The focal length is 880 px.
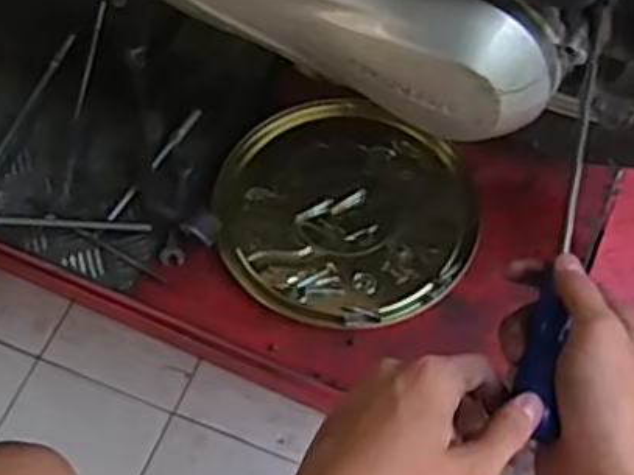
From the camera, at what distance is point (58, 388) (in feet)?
3.76

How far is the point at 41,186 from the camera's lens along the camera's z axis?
898 mm

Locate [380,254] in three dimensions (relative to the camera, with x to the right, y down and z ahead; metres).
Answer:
(0.062, 0.017, 0.858)

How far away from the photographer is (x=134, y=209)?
885 mm

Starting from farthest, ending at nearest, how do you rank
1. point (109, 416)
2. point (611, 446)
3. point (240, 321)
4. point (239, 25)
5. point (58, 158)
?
1. point (109, 416)
2. point (58, 158)
3. point (240, 321)
4. point (239, 25)
5. point (611, 446)

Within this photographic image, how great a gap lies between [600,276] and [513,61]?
0.50m

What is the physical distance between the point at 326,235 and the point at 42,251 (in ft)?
0.93

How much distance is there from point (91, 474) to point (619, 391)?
2.718 ft

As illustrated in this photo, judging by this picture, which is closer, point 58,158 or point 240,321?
point 240,321

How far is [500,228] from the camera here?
88.4 centimetres

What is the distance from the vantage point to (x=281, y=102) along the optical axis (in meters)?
0.99

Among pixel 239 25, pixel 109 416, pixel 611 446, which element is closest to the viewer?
pixel 611 446

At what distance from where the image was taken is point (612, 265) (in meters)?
1.04

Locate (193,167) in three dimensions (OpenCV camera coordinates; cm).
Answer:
(-12.9, -7.3, 91.6)

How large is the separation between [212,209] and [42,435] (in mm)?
442

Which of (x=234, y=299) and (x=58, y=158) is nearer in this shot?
(x=234, y=299)

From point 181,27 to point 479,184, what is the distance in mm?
364

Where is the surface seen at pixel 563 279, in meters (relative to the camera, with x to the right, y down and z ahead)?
(0.126, 0.021, 0.450)

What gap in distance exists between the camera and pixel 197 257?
861 mm

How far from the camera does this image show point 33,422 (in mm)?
1124

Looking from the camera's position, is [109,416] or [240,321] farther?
[109,416]

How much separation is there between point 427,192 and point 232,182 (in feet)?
0.65

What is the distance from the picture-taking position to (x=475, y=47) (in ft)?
2.04
